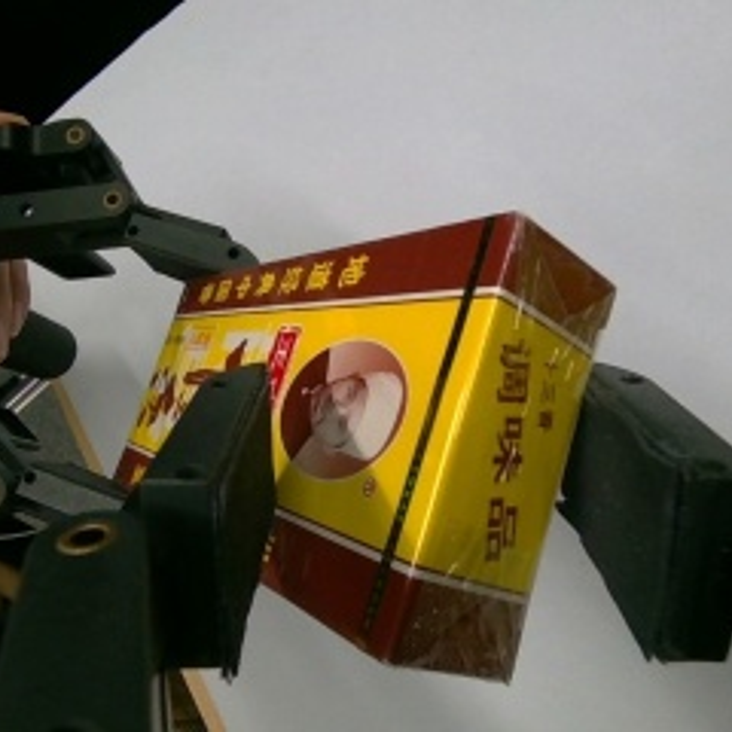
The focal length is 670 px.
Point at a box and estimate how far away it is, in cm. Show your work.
Position in the image: (407, 428)
Edges: (304, 609), (405, 235)
Apparent span = sqrt((405 - 304)^2 + (609 - 235)^2) = 387 px
Real span ≈ 5.4 cm
Distance from the camera = focal length * real span / apparent span = 670 * 5.4 / 387 = 9.3 cm
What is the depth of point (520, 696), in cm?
21.3
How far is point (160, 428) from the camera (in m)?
0.163
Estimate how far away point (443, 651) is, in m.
0.091
